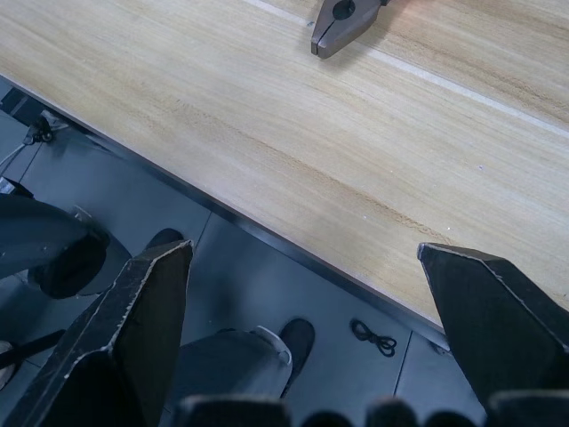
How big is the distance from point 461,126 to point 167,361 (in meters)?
0.17

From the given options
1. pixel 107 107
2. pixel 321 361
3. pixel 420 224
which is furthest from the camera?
pixel 321 361

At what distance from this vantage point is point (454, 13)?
0.630ft

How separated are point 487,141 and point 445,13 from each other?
0.08 meters

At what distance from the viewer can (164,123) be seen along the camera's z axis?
0.20 metres

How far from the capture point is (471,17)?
0.19m

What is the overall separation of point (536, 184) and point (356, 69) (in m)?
0.11

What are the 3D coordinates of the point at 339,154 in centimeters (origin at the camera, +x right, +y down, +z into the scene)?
(3.1, -3.1, 18.2)

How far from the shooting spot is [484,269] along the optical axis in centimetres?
7.4

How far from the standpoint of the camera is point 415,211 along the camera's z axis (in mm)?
170

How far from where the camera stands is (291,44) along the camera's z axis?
201 mm

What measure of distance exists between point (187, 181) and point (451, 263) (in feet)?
0.46

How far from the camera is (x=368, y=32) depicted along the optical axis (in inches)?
7.72

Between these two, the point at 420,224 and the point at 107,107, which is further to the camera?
the point at 107,107

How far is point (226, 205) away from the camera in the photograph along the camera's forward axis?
0.610 feet

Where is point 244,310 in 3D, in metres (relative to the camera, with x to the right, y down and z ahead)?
(-0.075, 0.208, 0.759)

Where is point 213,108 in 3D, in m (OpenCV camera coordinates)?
(-0.037, -0.060, 0.199)

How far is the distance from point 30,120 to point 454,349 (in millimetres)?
1136

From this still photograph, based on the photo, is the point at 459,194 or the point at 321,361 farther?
the point at 321,361

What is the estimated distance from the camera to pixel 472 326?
7.8cm

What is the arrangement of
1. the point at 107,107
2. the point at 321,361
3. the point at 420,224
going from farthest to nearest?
the point at 321,361
the point at 107,107
the point at 420,224

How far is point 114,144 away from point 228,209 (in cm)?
8.4
